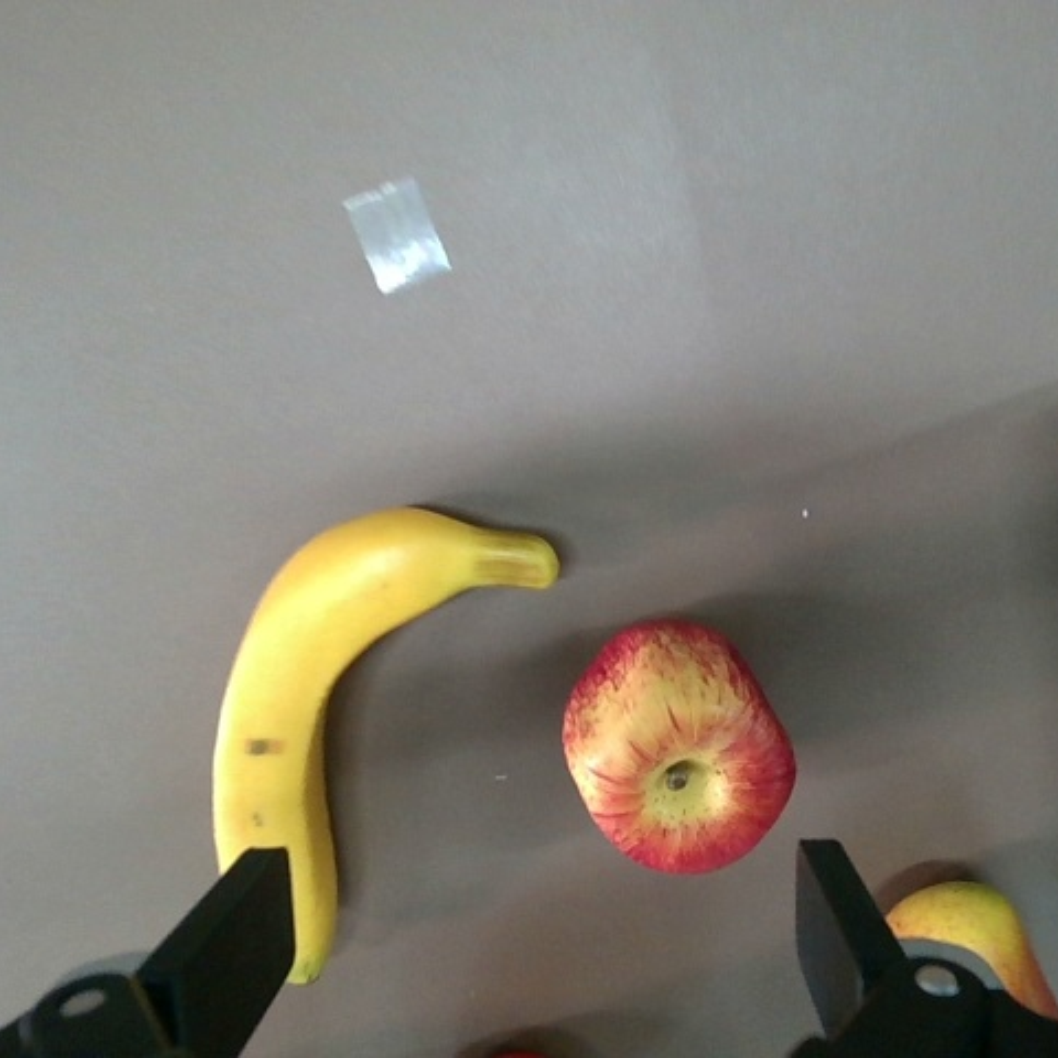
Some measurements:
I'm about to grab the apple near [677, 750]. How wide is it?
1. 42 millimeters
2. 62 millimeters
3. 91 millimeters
2
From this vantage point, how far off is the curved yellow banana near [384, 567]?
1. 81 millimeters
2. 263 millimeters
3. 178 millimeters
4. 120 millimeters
2
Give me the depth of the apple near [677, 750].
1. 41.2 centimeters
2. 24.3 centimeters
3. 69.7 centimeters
2
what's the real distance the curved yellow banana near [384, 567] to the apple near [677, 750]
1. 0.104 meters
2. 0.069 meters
1
